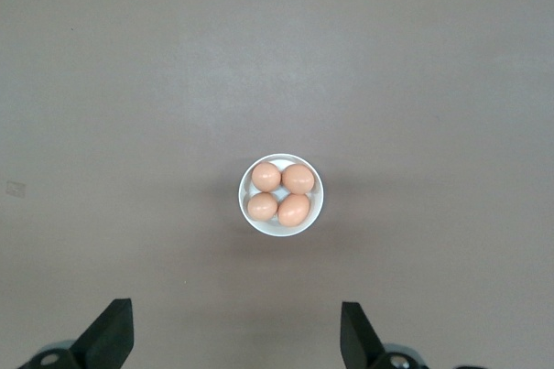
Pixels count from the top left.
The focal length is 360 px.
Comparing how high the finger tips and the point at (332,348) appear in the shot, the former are higher.
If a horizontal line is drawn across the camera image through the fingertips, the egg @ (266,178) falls above it.
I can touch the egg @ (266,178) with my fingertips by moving 2 cm right, 2 cm up and 33 cm forward.
